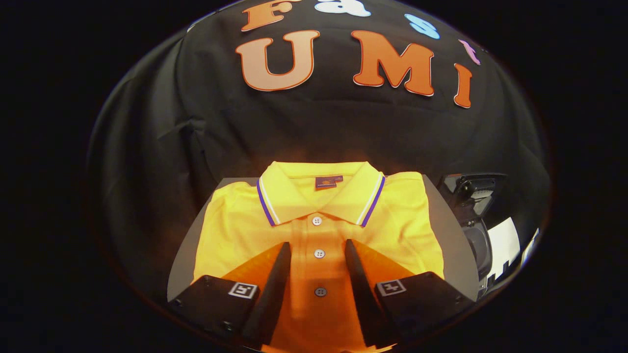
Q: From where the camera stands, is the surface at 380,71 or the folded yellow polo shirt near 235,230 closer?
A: The folded yellow polo shirt near 235,230.
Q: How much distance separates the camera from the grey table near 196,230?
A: 168mm.
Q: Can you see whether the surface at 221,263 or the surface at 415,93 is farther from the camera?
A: The surface at 415,93.
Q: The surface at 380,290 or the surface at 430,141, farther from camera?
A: The surface at 430,141.
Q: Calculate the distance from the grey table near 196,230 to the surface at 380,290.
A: 241mm.
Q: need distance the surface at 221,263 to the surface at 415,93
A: 811mm.
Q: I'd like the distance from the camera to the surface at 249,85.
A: 455mm.
